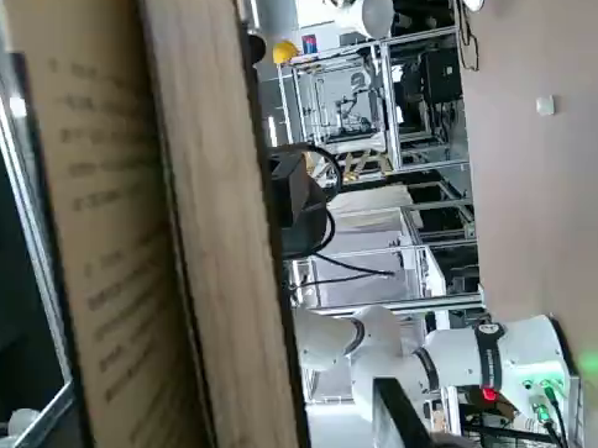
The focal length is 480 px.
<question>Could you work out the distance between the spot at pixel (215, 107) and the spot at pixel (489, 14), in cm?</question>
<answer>It comes to 120.2 cm.</answer>
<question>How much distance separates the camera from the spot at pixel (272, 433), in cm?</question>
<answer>About 10.1 cm from the camera.</answer>
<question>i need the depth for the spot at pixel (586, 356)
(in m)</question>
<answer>The depth is 0.838 m.</answer>
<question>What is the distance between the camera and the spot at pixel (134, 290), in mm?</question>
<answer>Roughly 91 mm.</answer>
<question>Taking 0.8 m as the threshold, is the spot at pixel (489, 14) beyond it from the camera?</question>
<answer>yes</answer>
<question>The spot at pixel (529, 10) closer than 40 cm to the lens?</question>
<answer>no</answer>
